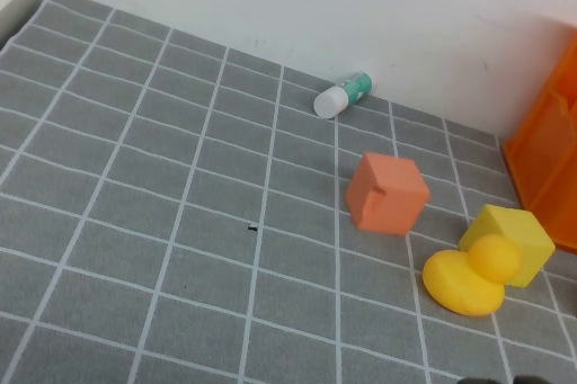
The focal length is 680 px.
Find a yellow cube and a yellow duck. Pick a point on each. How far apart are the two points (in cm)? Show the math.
Yellow cube: at (517, 224), depth ≈ 42.9 cm
Yellow duck: at (464, 280), depth ≈ 40.3 cm
Difference across the image ≈ 5.4 cm
Depth difference = 42.9 − 40.3 = 2.6 cm
Straight-line distance = √(difference across the image² + depth difference²) = √(5.4² + 2.6²) = 6.0 cm
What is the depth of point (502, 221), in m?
0.430
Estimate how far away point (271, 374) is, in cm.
33.5
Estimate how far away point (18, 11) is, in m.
0.553
